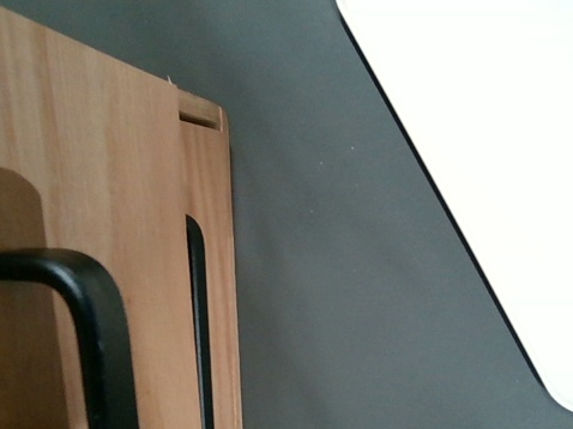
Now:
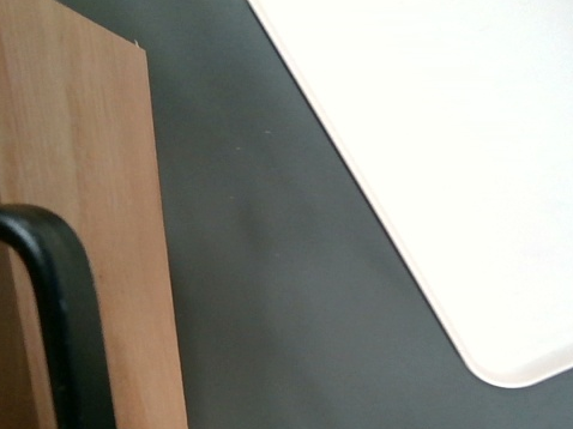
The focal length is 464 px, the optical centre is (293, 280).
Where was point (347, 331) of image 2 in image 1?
[421, 350]
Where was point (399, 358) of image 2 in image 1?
[474, 380]
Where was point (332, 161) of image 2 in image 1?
[417, 179]
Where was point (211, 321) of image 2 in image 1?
[281, 333]
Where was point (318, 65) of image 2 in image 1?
[409, 83]
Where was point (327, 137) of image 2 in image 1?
[414, 155]
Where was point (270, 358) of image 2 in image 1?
[339, 373]
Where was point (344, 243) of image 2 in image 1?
[424, 262]
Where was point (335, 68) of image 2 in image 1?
[426, 87]
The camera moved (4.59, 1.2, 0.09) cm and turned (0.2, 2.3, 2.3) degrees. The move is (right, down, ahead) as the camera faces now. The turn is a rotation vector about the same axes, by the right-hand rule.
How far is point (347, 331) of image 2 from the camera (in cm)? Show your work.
Same point in image 1: (421, 350)
Lens distortion: small
Corrected for the turn = (421, 350) rotated by (-0.2, -2.3, -2.3) degrees = (404, 346)
Disparity in x = 404 - 347 = 57 px
Pixels from centre = 404 - 293 = 111 px
Depth = (focal length · move right - pixels from centre · move ahead) / disparity = (464 · 4.59 - 111 · 0.09) / 57 = (2129.76 - 9.99) / 57 = 2119.77 / 57 = 37.2 cm
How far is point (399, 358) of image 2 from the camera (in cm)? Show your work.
Same point in image 1: (474, 380)
Lens distortion: small
Corrected for the turn = (474, 380) rotated by (-0.2, -2.3, -2.3) degrees = (457, 373)
Disparity in x = 457 - 399 = 58 px
Pixels from centre = 457 - 293 = 164 px
Depth = (focal length · move right - pixels from centre · move ahead) / disparity = (464 · 4.59 - 164 · 0.09) / 58 = (2129.76 - 14.76) / 58 = 2115 / 58 = 36.5 cm
